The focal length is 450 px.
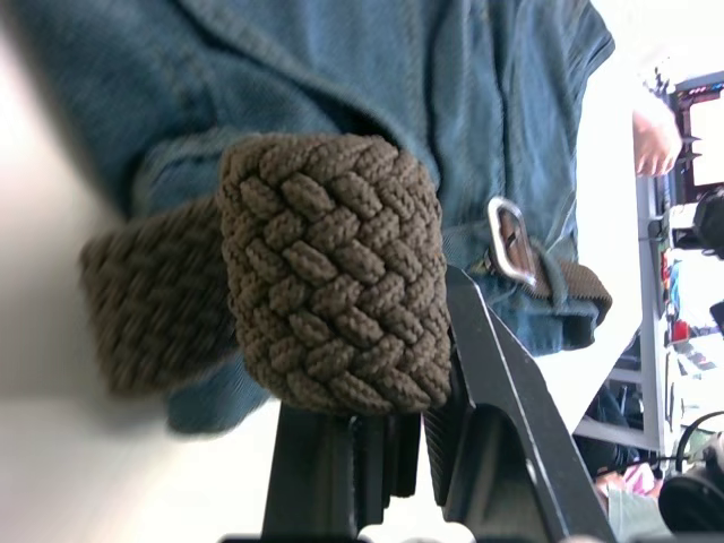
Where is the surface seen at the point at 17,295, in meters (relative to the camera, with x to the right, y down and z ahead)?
(-0.085, 0.007, 0.105)

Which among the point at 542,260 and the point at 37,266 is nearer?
the point at 37,266

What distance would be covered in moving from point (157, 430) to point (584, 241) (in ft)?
1.551

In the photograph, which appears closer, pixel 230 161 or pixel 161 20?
pixel 230 161

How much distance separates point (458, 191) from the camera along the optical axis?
239 millimetres

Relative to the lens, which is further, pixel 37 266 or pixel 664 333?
pixel 664 333

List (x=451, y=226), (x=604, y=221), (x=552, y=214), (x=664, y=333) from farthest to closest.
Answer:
1. (x=664, y=333)
2. (x=604, y=221)
3. (x=552, y=214)
4. (x=451, y=226)

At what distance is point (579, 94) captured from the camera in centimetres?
42.6

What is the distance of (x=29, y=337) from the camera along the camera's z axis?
0.106 m

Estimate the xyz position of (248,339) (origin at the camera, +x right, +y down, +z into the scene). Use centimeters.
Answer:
(-1.6, 1.0, 6.0)

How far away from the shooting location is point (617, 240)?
565mm

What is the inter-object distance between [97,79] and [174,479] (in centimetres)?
11.4

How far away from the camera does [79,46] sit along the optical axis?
104 millimetres

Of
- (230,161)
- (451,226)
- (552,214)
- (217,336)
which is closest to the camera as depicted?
(230,161)

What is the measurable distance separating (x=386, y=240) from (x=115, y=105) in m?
0.091

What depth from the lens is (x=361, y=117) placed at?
6.78 inches

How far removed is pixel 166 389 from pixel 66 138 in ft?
0.232

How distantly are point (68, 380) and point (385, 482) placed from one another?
91 millimetres

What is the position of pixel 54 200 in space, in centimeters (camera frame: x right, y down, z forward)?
(-8.1, -1.7, 11.1)

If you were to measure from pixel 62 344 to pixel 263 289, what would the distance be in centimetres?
8.5

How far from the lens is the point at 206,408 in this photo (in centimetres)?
11.2

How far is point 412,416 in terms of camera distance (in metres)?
0.066

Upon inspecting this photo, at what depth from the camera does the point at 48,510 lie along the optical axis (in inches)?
4.37
